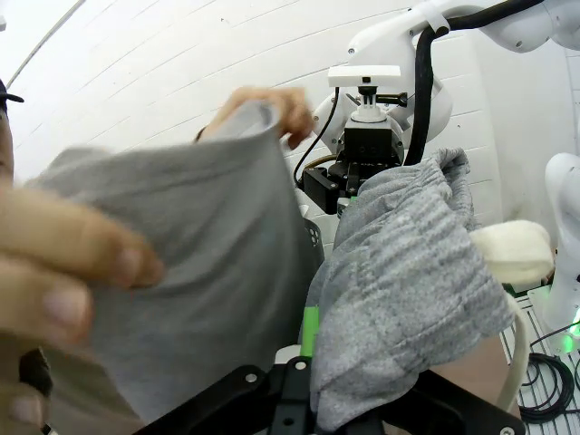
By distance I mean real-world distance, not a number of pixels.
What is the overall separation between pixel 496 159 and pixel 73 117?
9.079 ft

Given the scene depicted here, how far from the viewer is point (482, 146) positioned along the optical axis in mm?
1483

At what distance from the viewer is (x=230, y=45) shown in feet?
5.222

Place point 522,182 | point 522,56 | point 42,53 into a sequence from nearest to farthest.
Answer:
point 522,56, point 522,182, point 42,53

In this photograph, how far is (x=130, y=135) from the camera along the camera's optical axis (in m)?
1.958

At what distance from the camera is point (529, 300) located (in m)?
0.688

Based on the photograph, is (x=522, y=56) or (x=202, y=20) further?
(x=202, y=20)

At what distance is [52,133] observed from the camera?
6.818 feet

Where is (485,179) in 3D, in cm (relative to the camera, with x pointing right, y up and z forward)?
(107.3, 22.6, 155.6)

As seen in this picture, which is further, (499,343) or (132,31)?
(132,31)

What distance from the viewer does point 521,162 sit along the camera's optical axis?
144.3 cm

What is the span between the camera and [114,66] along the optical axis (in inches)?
68.42

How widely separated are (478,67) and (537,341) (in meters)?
1.332

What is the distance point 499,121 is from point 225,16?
61.24 inches

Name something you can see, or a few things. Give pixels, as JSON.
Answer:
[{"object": "waistband", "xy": [407, 271]}]

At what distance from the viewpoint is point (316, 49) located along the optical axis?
1.530 meters

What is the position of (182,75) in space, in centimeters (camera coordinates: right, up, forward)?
(-61.3, 84.5, 171.0)

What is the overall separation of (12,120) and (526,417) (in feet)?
11.813
